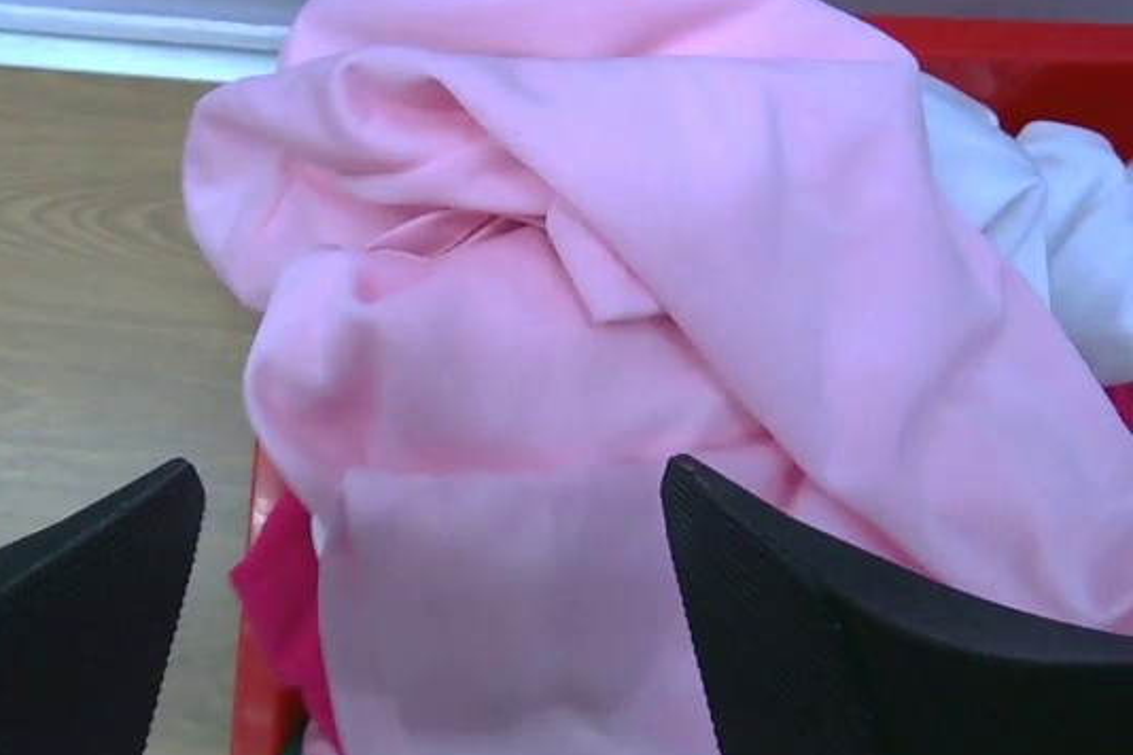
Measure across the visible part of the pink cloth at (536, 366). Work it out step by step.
True size ≈ 17.3 cm
Endpoints: (265, 446), (982, 237)
Size in pixels = √((982 - 265)² + (446 - 237)²) = 747 px
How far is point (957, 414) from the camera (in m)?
0.19
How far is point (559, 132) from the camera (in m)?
0.16
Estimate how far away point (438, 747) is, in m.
0.17
